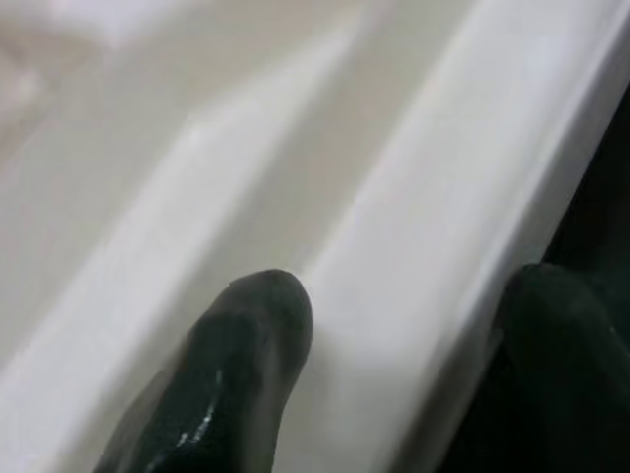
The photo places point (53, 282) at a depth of 171 millimetres.
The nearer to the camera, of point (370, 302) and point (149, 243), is point (370, 302).
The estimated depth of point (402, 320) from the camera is 110 millimetres.
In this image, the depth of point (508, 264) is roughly 108 millimetres.
